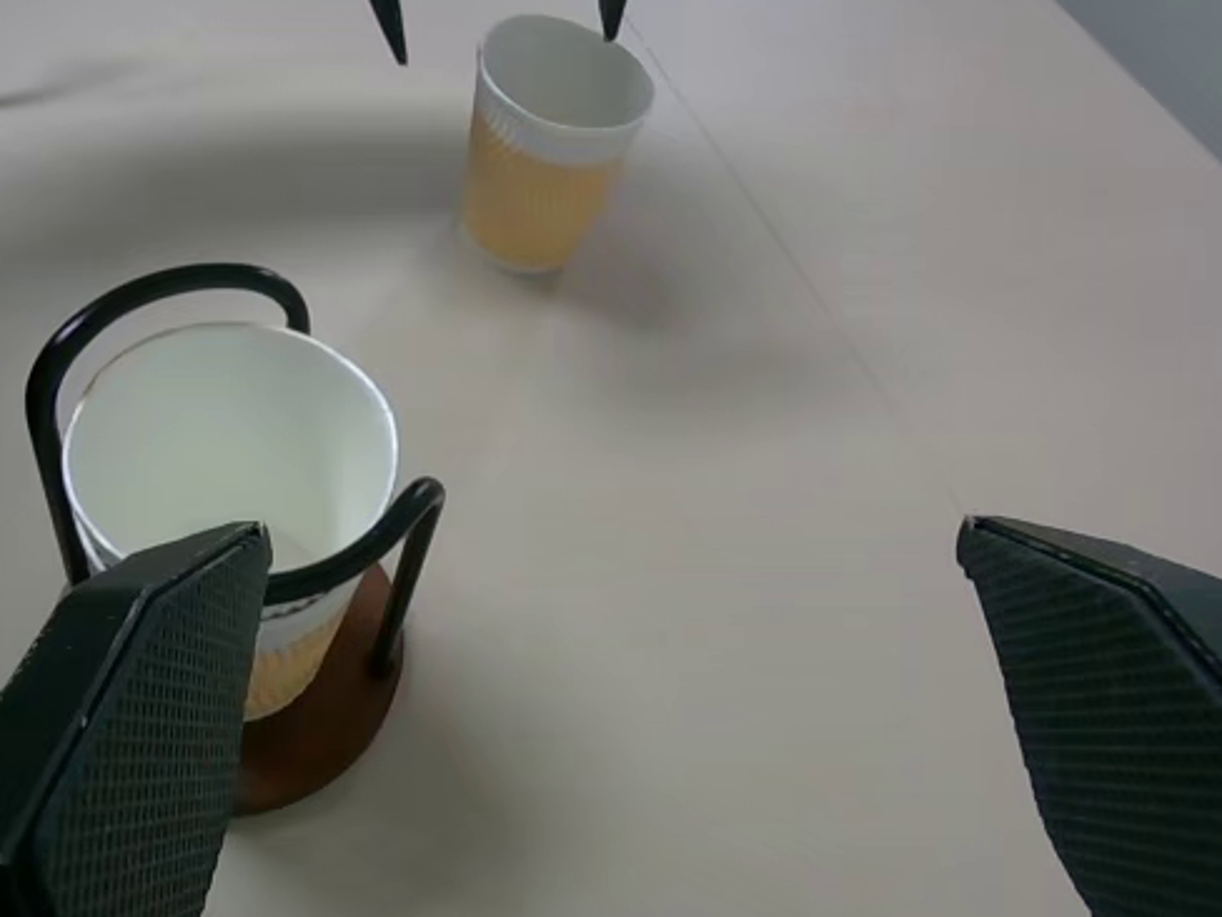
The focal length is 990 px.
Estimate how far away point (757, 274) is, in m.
0.498
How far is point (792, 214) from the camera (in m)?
0.535
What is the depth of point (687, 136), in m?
0.549
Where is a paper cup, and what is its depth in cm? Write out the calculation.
Location: (564, 96)
Edges: (485, 248), (587, 28)
Size in pixels = √((587 − 485)² + (248 − 28)²) = 242 px
Real size ≈ 10.2 cm
Depth = focal length × real size / size in pixels = 990 × 10.2 / 242 = 41.7 cm
